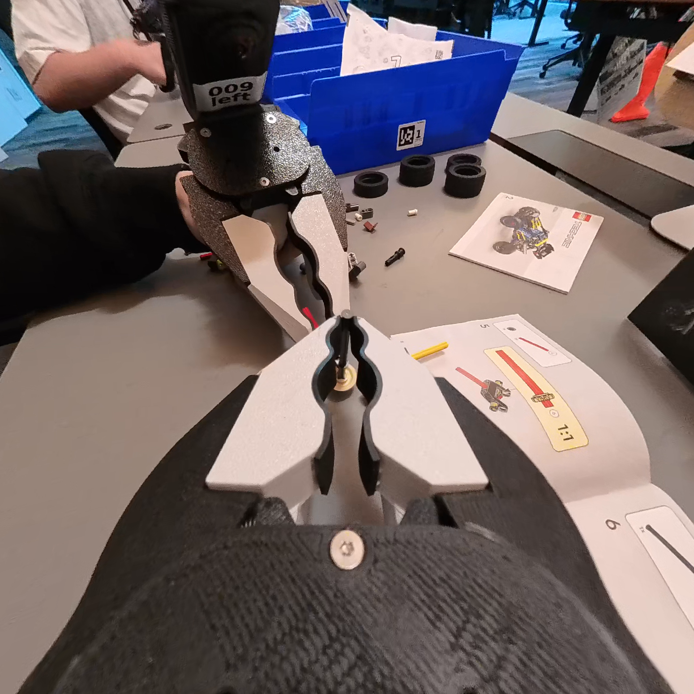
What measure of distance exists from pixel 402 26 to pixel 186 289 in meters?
0.532

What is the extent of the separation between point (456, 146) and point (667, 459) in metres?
0.452

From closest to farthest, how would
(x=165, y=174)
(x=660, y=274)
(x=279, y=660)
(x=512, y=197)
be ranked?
(x=279, y=660) → (x=165, y=174) → (x=660, y=274) → (x=512, y=197)

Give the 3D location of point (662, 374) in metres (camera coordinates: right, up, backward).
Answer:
(0.205, -0.018, -0.190)

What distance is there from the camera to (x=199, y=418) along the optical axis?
0.190 meters

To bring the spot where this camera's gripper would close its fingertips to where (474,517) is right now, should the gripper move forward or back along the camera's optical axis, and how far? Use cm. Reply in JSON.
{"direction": "back", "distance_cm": 9.5}

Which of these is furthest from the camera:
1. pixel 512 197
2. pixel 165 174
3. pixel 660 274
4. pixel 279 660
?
pixel 512 197

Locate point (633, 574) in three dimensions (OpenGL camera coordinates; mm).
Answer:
(126, -100, -128)

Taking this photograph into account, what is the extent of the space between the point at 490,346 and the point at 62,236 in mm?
330

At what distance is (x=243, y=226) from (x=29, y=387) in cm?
20.3

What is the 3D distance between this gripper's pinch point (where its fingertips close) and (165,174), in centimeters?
19.3

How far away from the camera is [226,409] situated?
82 mm

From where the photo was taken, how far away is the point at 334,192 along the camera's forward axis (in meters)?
0.188

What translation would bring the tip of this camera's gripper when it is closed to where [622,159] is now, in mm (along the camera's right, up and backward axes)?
(359, 229, -227)

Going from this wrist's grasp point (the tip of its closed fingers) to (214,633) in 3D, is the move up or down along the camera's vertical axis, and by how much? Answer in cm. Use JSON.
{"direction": "down", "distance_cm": 5.5}

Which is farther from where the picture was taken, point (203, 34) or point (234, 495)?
point (203, 34)

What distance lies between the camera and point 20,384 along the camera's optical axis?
21.5 centimetres

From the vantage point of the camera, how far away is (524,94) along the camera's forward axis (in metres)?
2.881

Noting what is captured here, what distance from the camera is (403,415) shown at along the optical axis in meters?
0.080

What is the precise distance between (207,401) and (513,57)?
1.764 feet

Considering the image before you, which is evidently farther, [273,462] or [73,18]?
[73,18]

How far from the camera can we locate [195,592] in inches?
1.76

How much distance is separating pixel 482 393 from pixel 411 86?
0.383 metres

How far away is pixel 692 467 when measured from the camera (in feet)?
0.510

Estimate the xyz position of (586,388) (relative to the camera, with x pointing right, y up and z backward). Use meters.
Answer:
(0.135, -0.023, -0.164)

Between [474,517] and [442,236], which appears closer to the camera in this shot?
[474,517]

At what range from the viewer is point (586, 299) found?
0.769 feet
